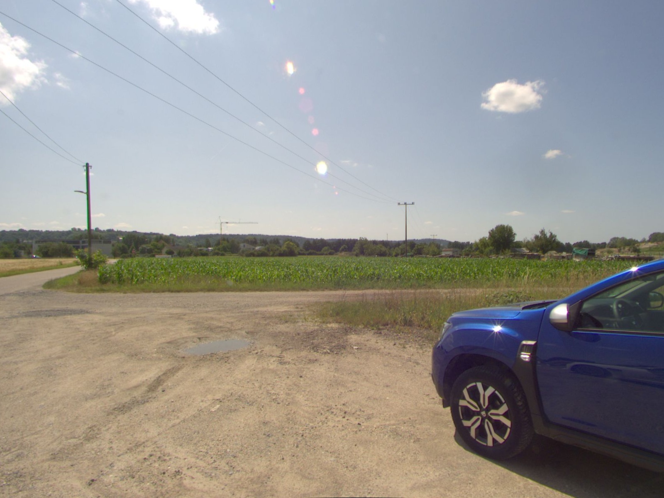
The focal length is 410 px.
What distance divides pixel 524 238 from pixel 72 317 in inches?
3090

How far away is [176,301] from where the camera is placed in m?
13.4

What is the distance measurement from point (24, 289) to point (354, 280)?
13.8 m

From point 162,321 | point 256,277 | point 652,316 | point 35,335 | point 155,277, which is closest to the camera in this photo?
point 652,316

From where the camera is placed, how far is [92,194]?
1314 inches

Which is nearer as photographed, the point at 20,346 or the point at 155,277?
the point at 20,346

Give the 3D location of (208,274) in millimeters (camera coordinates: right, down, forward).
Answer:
(-6536, 1298, 22047)

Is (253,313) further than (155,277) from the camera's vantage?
No

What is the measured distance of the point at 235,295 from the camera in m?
14.8

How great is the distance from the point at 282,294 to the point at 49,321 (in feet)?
23.9

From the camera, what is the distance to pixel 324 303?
12.8 meters

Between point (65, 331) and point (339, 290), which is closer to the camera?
point (65, 331)

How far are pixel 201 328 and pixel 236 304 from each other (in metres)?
4.01

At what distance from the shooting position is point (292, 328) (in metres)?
8.72

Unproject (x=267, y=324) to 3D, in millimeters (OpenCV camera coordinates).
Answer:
(-1432, 1616, 9122)

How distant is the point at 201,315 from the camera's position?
10425 mm

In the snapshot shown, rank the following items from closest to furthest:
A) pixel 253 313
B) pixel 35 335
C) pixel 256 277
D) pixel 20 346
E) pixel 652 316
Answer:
1. pixel 652 316
2. pixel 20 346
3. pixel 35 335
4. pixel 253 313
5. pixel 256 277

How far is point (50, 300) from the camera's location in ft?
44.9

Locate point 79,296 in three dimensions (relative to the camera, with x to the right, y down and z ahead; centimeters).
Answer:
(-885, 161, 1487)

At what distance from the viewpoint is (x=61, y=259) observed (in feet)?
198

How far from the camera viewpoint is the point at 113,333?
830 centimetres

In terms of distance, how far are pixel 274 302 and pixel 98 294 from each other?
7250 mm

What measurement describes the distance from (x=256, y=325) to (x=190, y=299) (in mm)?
5745
